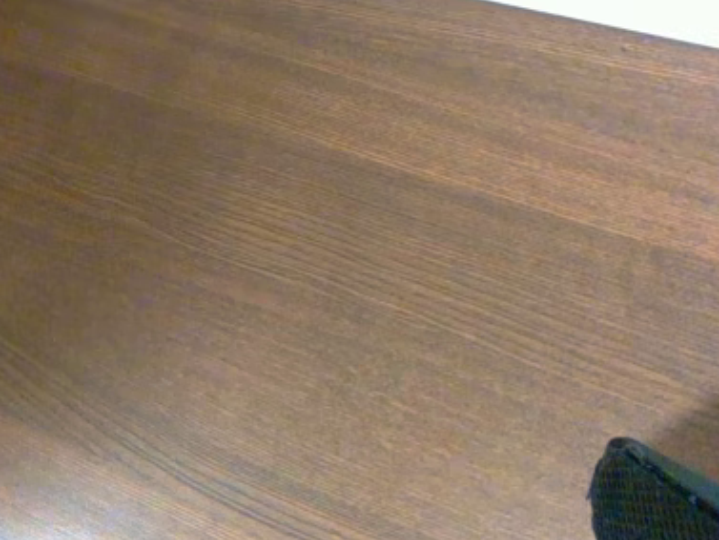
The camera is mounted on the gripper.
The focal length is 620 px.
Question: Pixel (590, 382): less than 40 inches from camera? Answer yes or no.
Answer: Yes.

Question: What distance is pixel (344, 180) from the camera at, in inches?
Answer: 18.3

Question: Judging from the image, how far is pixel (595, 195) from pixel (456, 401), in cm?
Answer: 17.2

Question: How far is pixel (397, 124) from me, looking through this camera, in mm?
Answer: 467

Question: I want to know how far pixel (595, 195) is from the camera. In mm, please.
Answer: 443

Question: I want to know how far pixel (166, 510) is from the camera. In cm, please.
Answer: 43.4

